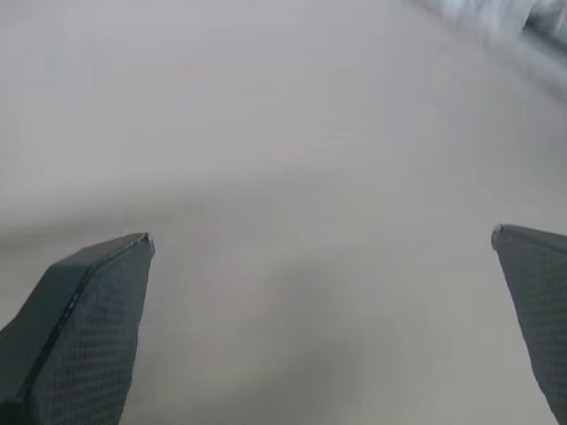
[request] Could you work out the distance between the point at (555, 305) and the point at (104, 287)? Report lengths in millimeters.
[reply] Approximately 73 mm
[request] What's the depth of the point at (79, 315) in this frame? Report lengths in millimeters.
[reply] Approximately 67 mm
[request] does the point at (104, 287) exceed 200 mm in distance from the camera
[reply] No
[request] the depth at the point at (85, 365)? Report lengths in millimeters.
[reply] Approximately 67 mm
[request] Depth estimate for the point at (541, 337), please. Report lengths in millimeters.
[reply] Approximately 84 mm
[request] What's the depth to the point at (562, 391)? Report lengths in millimeters.
[reply] Approximately 78 mm
[request] Is the point at (555, 305) out past 190 mm from the camera?
[reply] No
[request] Quick one: depth of the point at (111, 269)? Report lengths in millimeters.
[reply] Approximately 79 mm
